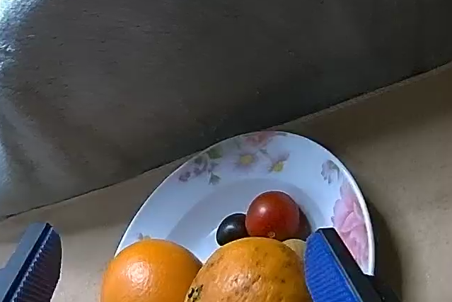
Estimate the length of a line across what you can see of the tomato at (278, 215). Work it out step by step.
True size ~ 2.9 cm
Edge pixels: (247, 211), (300, 218)
Size in the image = sqrt((300 - 247)**2 + (218 - 211)**2) = 53 px
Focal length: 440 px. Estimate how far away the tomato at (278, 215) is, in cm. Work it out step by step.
Depth = focal length * true size / size in the image = 440 * 2.9 / 53 = 24.1 cm
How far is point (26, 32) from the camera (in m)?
0.255
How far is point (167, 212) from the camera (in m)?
0.292
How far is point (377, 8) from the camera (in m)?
0.196
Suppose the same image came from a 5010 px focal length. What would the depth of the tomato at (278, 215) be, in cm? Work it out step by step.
Depth = focal length * true size / size in the image = 5010 * 2.9 / 53 = 274.1 cm
